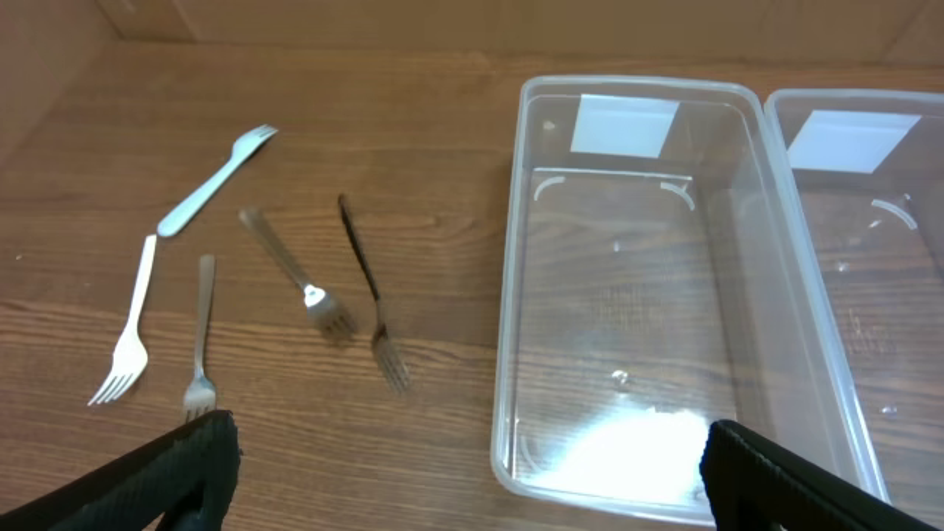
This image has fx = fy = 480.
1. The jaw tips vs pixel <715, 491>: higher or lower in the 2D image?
In the 2D image, the jaw tips appear higher than pixel <715, 491>.
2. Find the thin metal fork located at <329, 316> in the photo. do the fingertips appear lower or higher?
The fingertips are lower in the photo.
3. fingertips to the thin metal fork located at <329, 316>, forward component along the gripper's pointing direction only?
Measured along the approach axis, the fingertips are short of the thin metal fork located at <329, 316> by 10.2 inches.
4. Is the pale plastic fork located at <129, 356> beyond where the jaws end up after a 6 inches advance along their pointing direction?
Yes
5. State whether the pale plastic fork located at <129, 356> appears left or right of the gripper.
Relative to the gripper, the pale plastic fork located at <129, 356> is on the left.
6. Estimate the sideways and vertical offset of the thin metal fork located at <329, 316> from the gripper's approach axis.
The in-plane displacement from the gripper axis to the thin metal fork located at <329, 316> amounts to 4.6 inches to the left and 5.3 inches down.
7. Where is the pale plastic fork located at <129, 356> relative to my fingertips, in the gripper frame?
The TCP reaches the pale plastic fork located at <129, 356> after a tool-frame translation of 10.8 inches to the left, 6.2 inches down and 9.3 inches forward.
